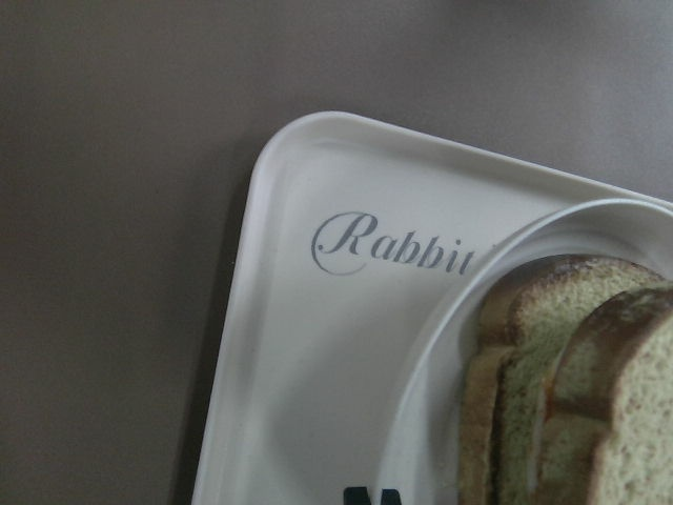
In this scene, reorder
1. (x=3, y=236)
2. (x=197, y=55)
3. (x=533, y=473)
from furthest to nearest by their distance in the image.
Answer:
(x=197, y=55)
(x=3, y=236)
(x=533, y=473)

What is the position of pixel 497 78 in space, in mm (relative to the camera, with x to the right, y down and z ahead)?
(77, -84, 233)

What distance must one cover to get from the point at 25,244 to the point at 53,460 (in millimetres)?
77

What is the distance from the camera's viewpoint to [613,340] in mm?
144

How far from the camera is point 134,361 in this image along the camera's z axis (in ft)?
0.594

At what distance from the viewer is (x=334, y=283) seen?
20.3 centimetres

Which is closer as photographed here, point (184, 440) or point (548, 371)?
point (548, 371)

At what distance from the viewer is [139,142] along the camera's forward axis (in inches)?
7.32

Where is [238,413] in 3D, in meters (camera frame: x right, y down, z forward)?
(-0.038, 0.061, 0.189)

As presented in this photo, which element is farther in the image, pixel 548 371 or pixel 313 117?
pixel 313 117

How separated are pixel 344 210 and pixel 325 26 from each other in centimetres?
7.9

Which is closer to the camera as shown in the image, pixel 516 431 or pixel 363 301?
pixel 516 431

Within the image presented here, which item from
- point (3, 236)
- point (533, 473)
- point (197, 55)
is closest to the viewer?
point (533, 473)

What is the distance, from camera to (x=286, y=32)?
0.204m

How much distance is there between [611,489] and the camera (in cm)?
13.5

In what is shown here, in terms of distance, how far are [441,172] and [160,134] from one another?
119 millimetres

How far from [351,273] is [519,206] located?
90mm

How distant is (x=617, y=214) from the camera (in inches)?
7.76

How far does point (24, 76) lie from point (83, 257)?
2.70 inches

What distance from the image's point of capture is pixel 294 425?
19.6cm

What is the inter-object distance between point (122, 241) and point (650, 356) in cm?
17.8

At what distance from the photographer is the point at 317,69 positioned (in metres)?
0.207

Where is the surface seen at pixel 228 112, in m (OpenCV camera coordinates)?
(-0.043, -0.057, 0.196)
